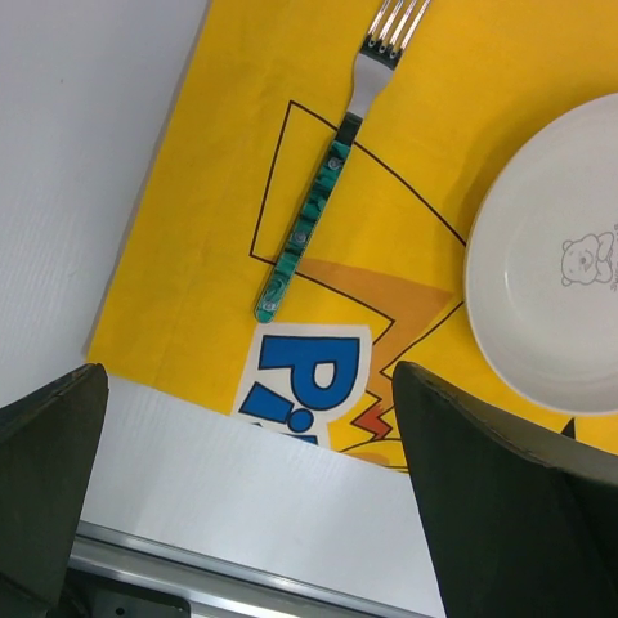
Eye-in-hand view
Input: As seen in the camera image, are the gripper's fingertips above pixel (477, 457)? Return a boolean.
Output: true
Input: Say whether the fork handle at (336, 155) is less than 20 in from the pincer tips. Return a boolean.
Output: true
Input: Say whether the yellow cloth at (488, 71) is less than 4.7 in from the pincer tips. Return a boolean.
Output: false
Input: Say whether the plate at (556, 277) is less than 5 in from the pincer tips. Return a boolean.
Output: false
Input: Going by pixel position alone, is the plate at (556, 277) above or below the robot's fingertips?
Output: above
